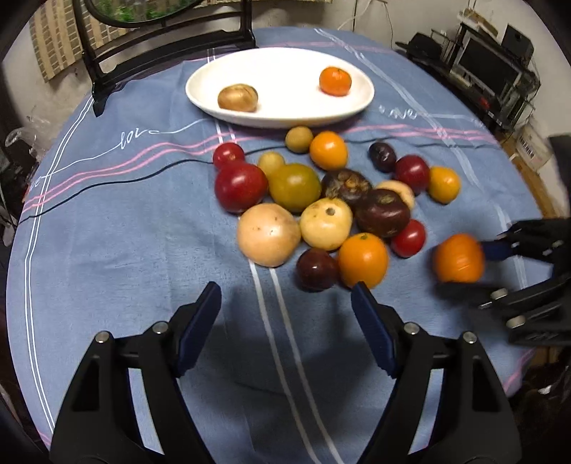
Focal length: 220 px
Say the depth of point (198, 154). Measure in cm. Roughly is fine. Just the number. 20
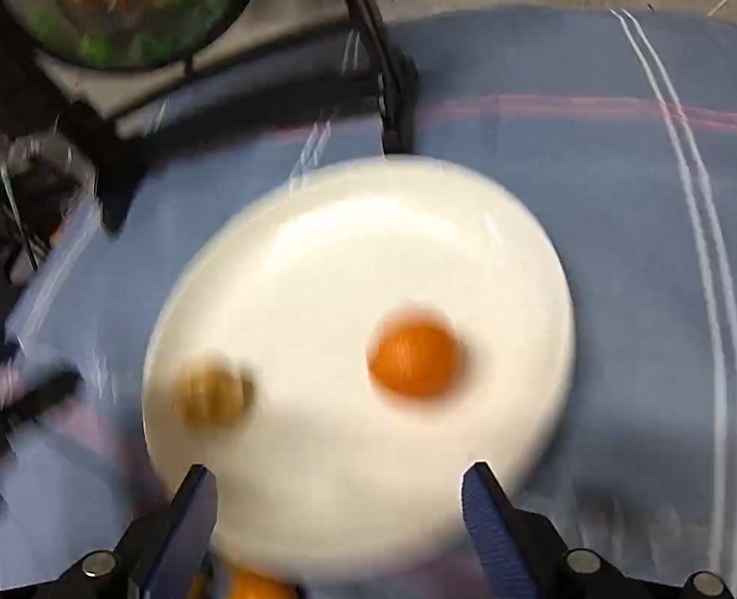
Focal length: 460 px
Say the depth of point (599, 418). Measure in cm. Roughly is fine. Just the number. 19
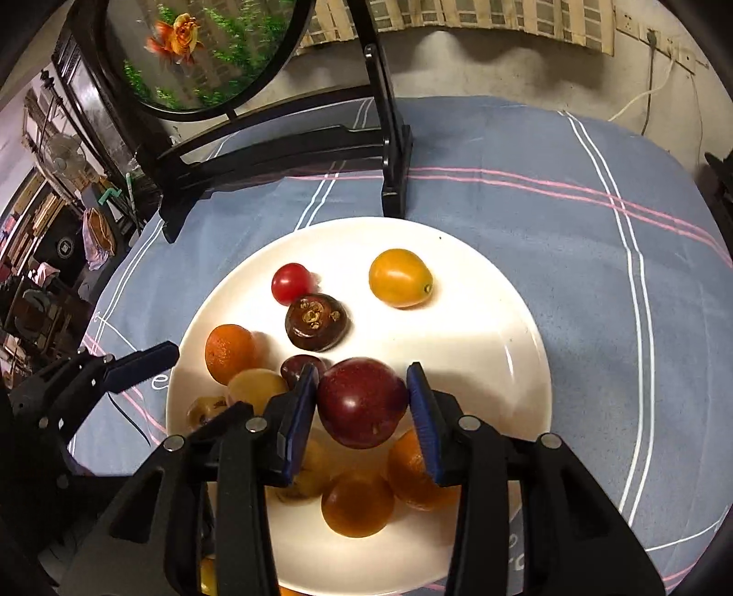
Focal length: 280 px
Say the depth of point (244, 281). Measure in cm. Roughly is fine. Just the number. 22
